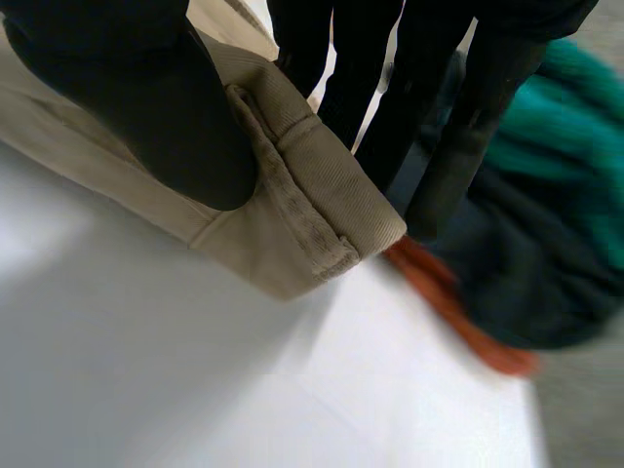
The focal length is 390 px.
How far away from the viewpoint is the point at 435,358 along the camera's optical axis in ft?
0.836

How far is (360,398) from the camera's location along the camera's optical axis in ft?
0.635

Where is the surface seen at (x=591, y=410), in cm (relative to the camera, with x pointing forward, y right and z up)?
(76.4, 56.8, -36.2)

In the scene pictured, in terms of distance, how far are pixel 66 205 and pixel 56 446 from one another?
88mm

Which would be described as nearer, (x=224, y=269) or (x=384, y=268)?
(x=224, y=269)

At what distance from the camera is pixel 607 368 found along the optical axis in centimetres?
70.8

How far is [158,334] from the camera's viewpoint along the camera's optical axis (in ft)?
0.483

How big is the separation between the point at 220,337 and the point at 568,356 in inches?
31.58

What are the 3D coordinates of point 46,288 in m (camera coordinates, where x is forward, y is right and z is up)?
(0.131, -0.091, -0.020)

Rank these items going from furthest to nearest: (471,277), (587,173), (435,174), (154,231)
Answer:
(471,277)
(587,173)
(154,231)
(435,174)

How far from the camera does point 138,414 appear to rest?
127mm

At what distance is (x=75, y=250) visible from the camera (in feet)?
0.478

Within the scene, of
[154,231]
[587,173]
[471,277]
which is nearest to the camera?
[154,231]

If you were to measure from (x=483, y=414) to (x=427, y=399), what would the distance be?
2.21 inches

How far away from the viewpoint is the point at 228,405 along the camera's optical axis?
0.488ft

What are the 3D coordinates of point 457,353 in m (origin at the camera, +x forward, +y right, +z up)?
(0.275, 0.107, -0.088)

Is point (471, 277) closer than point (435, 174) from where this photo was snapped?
No

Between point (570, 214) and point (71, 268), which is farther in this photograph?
point (570, 214)

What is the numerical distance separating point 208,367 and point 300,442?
0.050 meters

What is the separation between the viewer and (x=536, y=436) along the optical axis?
27.7 cm

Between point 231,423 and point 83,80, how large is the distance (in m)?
0.129

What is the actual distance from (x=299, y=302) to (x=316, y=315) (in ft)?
0.039

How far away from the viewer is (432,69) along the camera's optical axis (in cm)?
12.1
